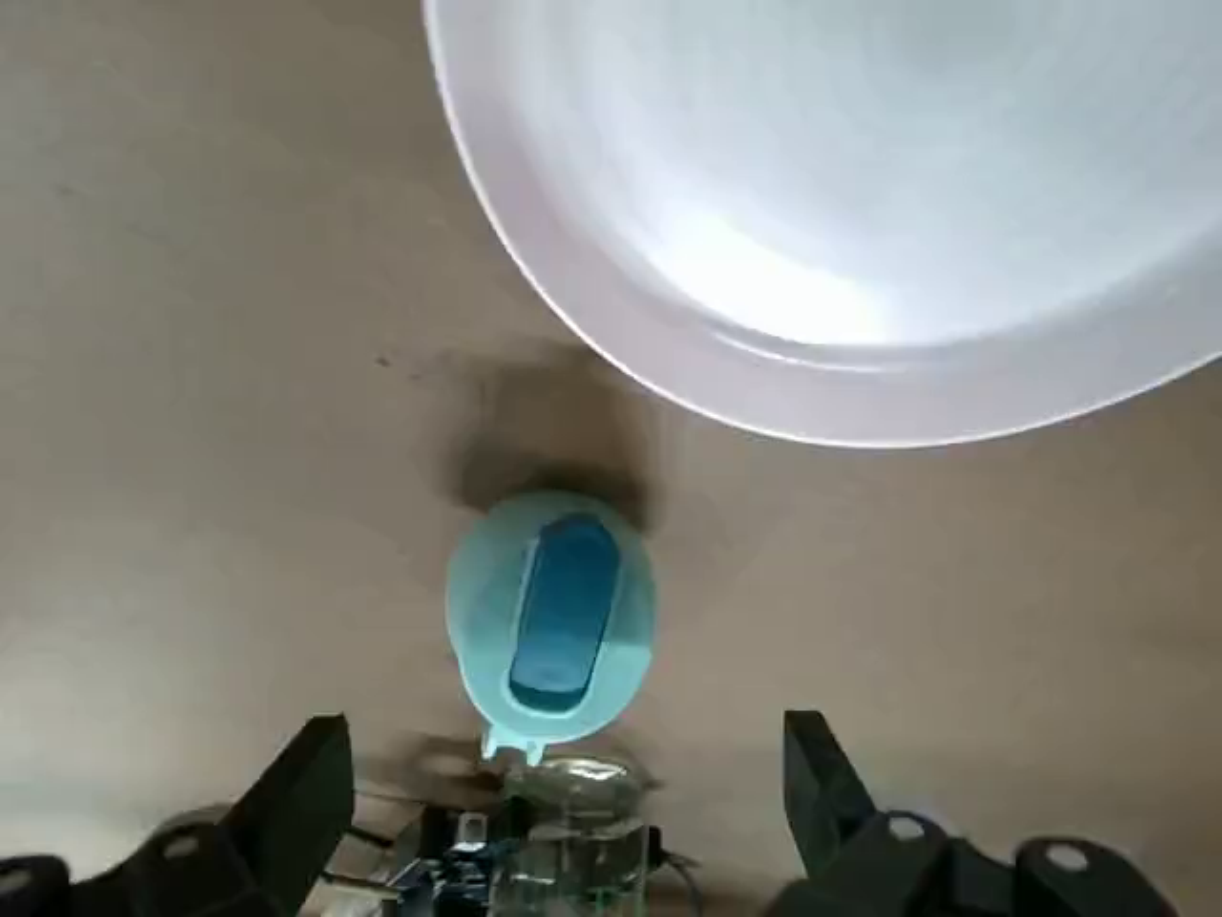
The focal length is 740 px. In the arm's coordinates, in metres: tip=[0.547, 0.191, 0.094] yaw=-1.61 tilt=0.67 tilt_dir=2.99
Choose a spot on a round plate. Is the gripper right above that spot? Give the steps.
Round plate: pixel (842, 220)
Spot straight below the gripper: (597, 538)
Offset right in the image: about 0.052 m
Offset up in the image: about 0.071 m
Image right, in the arm's axes = (cos(yaw), sin(yaw)) = (cos(-1.61), sin(-1.61)) = (-0.039, -0.999)
Image up, in the arm's axes = (-sin(yaw), cos(yaw)) = (0.999, -0.039)
Move = offset right * image right + offset up * image up = 0.052 * (-0.039, -0.999) + 0.071 * (0.999, -0.039) = (0.069, -0.055) m
New position = tip + move = (0.547, 0.191) + (0.069, -0.055) = (0.616, 0.136) m
Length of the move = sqrt(0.069^2 + (-0.055)^2) = 0.088 m
Lined up (within 0.02 m)? 0.088 >= 0.02, so no
